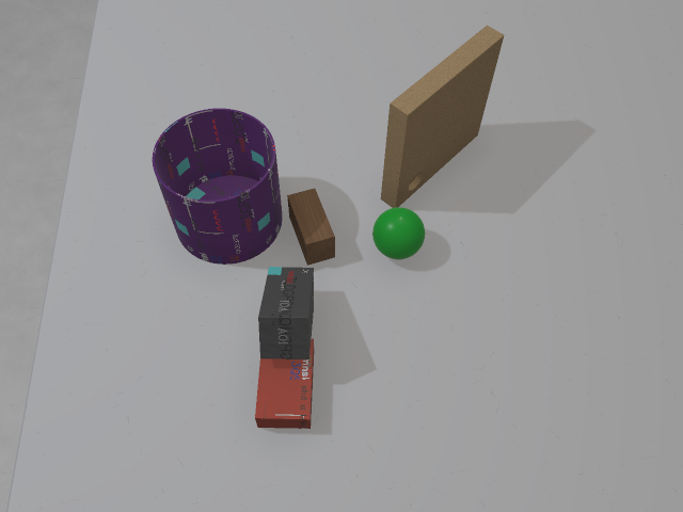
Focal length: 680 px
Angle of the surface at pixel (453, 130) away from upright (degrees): 0
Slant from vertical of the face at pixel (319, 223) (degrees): 90
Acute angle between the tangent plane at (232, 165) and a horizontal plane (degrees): 90
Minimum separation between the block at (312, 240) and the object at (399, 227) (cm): 4
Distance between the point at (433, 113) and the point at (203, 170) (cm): 27
